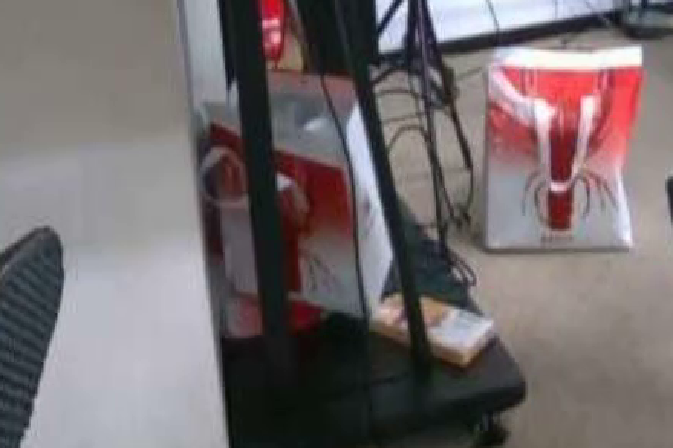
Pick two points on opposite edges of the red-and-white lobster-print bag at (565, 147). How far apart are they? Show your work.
Physical size ~ 26.7 cm
Edges: (486, 145), (628, 149)
Size in pixels = sqrt((628 - 486)**2 + (149 - 145)**2) = 142 px
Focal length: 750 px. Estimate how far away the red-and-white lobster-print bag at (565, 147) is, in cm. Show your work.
Distance = focal length * physical size / size in pixels = 750 * 26.7 / 142 = 141.0 cm
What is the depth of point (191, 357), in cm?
89.4
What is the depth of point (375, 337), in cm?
118.4
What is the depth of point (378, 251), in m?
1.094
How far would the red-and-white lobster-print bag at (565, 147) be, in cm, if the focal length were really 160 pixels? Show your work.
Distance = focal length * physical size / size in pixels = 160 * 26.7 / 142 = 30.1 cm
